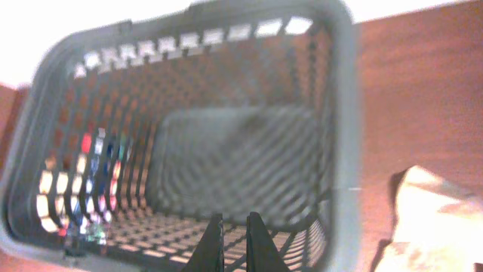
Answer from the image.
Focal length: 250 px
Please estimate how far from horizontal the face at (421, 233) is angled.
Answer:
44°
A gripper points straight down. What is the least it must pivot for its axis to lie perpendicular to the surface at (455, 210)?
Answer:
46°
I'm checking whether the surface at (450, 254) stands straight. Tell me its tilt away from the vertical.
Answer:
38°
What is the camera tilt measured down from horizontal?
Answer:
65°
